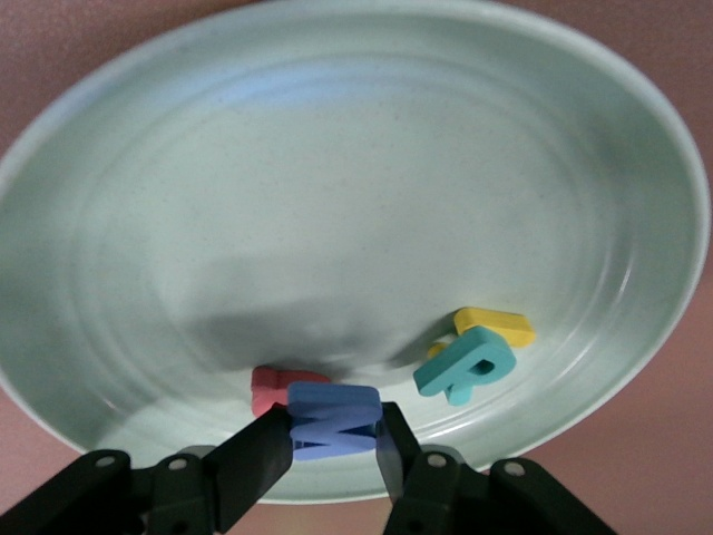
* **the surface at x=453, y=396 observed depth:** 163 mm
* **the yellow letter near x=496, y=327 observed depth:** 151 mm
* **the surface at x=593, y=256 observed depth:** 138 mm
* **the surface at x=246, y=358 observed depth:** 158 mm
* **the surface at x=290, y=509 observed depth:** 269 mm
